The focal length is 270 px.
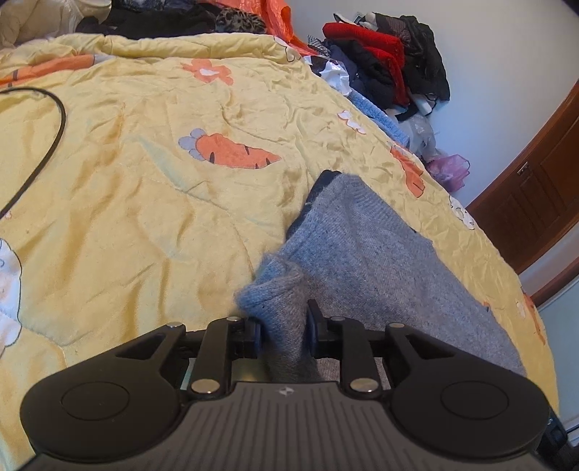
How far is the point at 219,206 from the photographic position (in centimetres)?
19.0

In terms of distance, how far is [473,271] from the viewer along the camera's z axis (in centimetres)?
39.6

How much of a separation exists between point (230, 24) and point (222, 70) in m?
0.288

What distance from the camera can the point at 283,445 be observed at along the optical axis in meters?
0.042

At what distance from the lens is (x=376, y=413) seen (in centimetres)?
4.9

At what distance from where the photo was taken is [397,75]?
128.6 centimetres

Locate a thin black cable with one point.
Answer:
(58, 137)

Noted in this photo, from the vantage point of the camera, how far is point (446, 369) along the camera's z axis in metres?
0.060

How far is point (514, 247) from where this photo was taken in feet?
5.952

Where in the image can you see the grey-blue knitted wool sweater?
(362, 261)

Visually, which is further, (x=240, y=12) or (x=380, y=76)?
(x=380, y=76)

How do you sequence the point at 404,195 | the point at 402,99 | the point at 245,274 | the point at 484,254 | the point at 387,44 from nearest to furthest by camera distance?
the point at 245,274 < the point at 404,195 < the point at 484,254 < the point at 387,44 < the point at 402,99

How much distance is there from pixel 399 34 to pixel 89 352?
1926 millimetres

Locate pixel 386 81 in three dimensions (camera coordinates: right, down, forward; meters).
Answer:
(0.584, -0.926, 1.289)

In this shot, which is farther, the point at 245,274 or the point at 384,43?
the point at 384,43

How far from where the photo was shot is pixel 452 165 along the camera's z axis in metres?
1.649

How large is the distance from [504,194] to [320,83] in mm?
2139

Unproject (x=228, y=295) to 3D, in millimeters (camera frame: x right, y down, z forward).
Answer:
(-33, 31, 152)

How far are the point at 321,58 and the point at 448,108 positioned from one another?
1.702m
